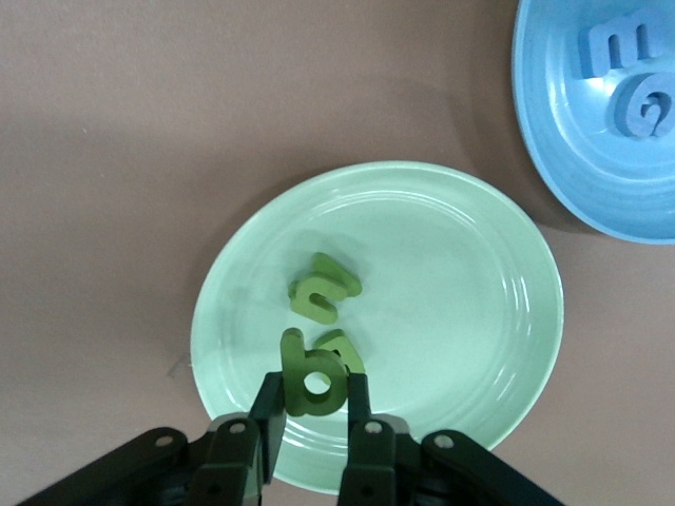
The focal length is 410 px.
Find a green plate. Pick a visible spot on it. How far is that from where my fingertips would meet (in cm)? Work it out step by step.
Where the fingertips would meet: pixel (315, 411), depth: about 16.4 cm
Green plate: pixel (454, 326), depth: about 24.1 cm
Forward = object depth - fingertip depth = 24.1 - 16.4 = 7.7 cm
Right of the fingertips: about 7.7 cm
Down from the fingertips: about -2.2 cm
Distance = sqrt(forward^2 + right^2 + down^2) = sqrt(7.7^2 + 7.7^2 + (-2.2)^2) = 11.1 cm
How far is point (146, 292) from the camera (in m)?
0.217
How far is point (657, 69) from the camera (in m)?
0.204
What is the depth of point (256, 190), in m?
0.207
